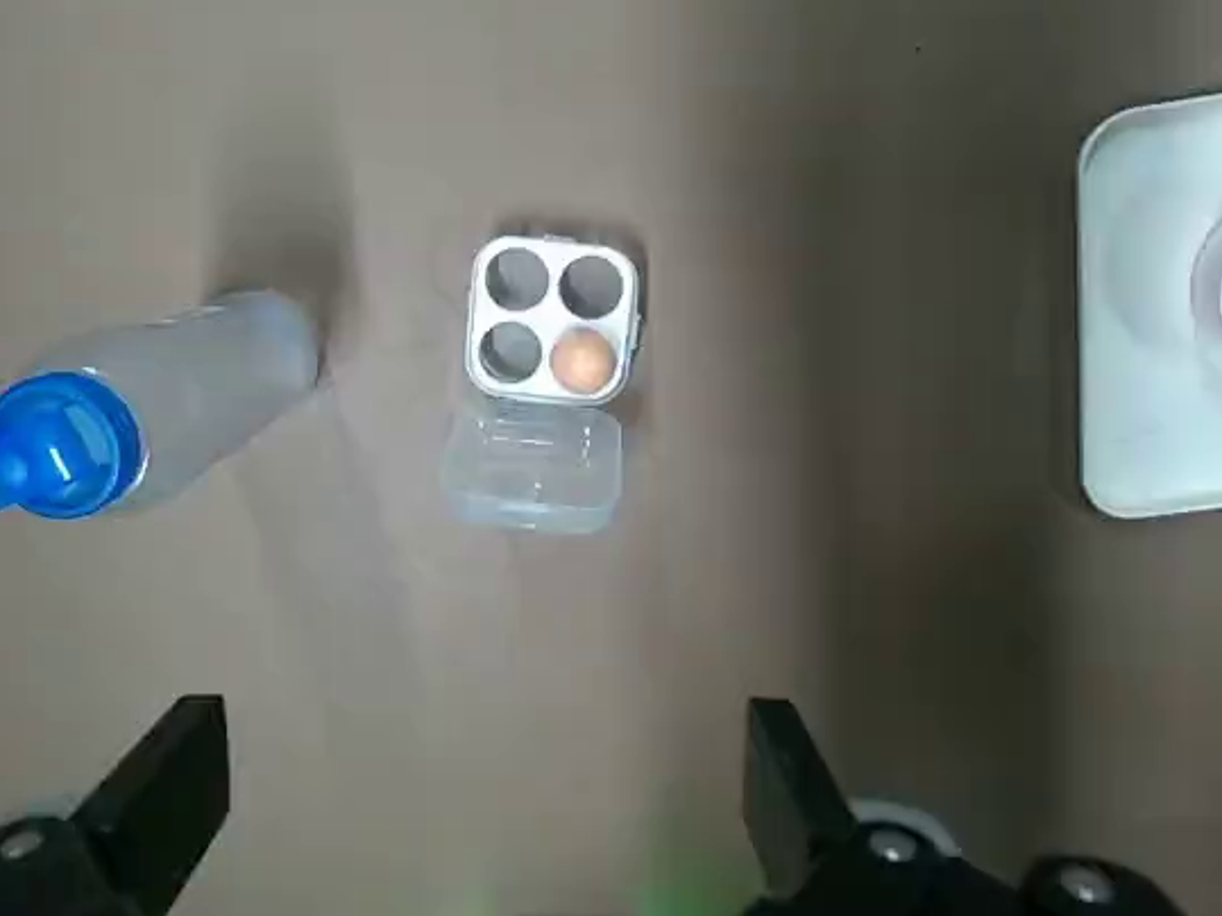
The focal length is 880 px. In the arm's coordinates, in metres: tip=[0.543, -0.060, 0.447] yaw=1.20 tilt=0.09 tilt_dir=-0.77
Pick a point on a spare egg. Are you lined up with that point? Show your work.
Spare egg: at (586, 357)
Going straight down, the gripper lands at: (560, 368)
Offset right in the picture: about 0.016 m
Offset up in the picture: about 0.007 m
Picture right, in the arm's axes = (cos(yaw), sin(yaw)) = (cos(1.20), sin(1.20)) = (0.362, 0.932)
Picture up, in the arm's axes = (-sin(yaw), cos(yaw)) = (-0.932, 0.362)
Move = offset right * picture right + offset up * picture up = 0.016 * (0.362, 0.932) + 0.007 * (-0.932, 0.362) = (-0.001, 0.017) m
New position = tip + move = (0.543, -0.060) + (-0.001, 0.017) = (0.542, -0.043) m
Length of the move = sqrt((-0.001)^2 + 0.017^2) = 0.017 m
Lined up (within 0.02 m)? 0.017 < 0.02, so yes
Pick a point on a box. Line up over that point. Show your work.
Box: at (554, 257)
Going straight down, the gripper lands at: (560, 368)
Offset right in the picture: about -0.003 m
Offset up in the picture: about 0.069 m
Picture right, in the arm's axes = (cos(yaw), sin(yaw)) = (cos(1.20), sin(1.20)) = (0.362, 0.932)
Picture up, in the arm's axes = (-sin(yaw), cos(yaw)) = (-0.932, 0.362)
Move = offset right * picture right + offset up * picture up = -0.003 * (0.362, 0.932) + 0.069 * (-0.932, 0.362) = (-0.065, 0.022) m
New position = tip + move = (0.543, -0.060) + (-0.065, 0.022) = (0.478, -0.038) m
Length of the move = sqrt((-0.065)^2 + 0.022^2) = 0.069 m
Lined up before the move (within 0.02 m)? 0.069 >= 0.02, so no
